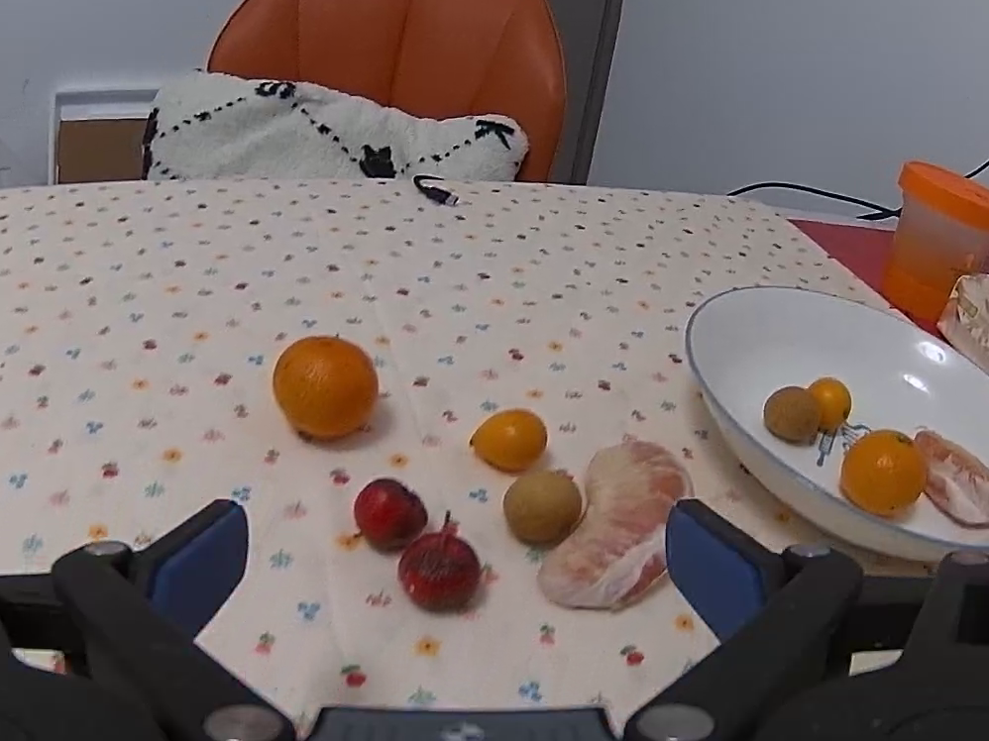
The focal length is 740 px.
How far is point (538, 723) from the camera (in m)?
0.06
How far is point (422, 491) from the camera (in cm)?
27.3
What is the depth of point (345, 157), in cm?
85.3
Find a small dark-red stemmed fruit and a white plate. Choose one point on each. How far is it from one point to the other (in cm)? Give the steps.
Small dark-red stemmed fruit: pixel (387, 511), depth ~ 23.6 cm
White plate: pixel (756, 341), depth ~ 36.7 cm
Difference in the image plane ~ 18.7 cm
Depth difference = 36.7 - 23.6 = 13.1 cm
Distance = sqrt(difference in the image plane**2 + depth difference**2) = sqrt(18.7**2 + 13.1**2) = 22.8 cm
